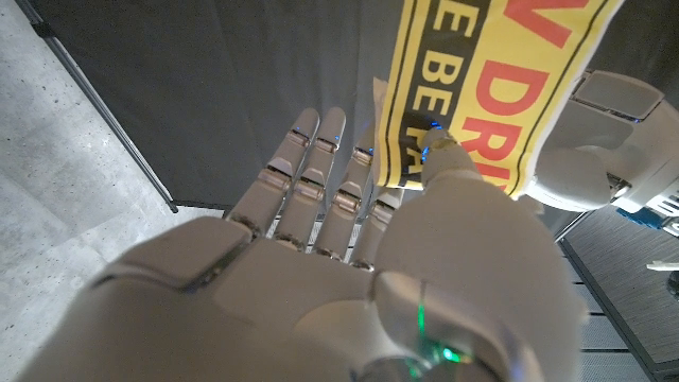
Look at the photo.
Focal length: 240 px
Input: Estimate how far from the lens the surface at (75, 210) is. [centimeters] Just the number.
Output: 67.4
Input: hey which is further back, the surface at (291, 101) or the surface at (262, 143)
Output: surface at (262, 143)
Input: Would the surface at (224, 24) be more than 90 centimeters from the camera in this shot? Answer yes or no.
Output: No.
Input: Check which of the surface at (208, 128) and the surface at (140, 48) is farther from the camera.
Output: surface at (208, 128)
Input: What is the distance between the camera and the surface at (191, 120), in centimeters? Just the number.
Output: 65.6
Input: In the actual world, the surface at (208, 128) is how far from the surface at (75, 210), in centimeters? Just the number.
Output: 43.6
